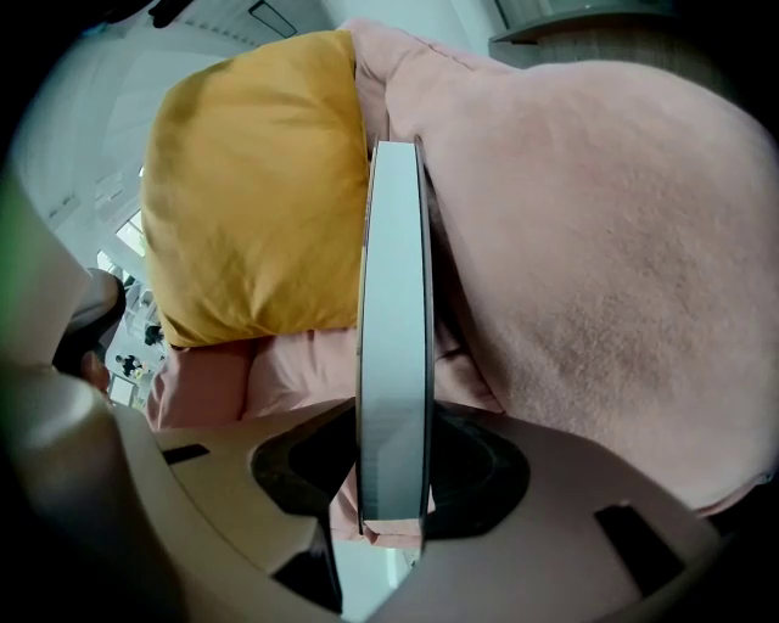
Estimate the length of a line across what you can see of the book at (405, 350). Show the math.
True size ≈ 3.5 cm
Edge pixels: (357, 349), (432, 351)
Size in the image = √((432 - 357)² + (351 - 349)²) = 75 px
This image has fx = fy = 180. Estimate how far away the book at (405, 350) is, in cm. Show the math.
Depth = focal length × true size / size in the image = 180 × 3.5 / 75 = 8.4 cm
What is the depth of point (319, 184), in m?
0.166
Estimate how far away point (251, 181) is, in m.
0.140
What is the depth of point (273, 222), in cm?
16.2
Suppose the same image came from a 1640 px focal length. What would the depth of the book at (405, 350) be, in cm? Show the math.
Depth = focal length × true size / size in the image = 1640 × 3.5 / 75 = 76.5 cm
